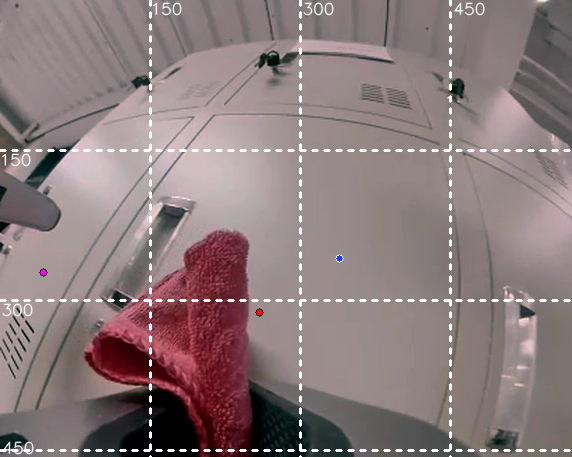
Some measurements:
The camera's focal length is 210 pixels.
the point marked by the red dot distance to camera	117mm.
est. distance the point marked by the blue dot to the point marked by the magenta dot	284mm.
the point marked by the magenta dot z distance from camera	127mm.
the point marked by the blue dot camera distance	138mm.
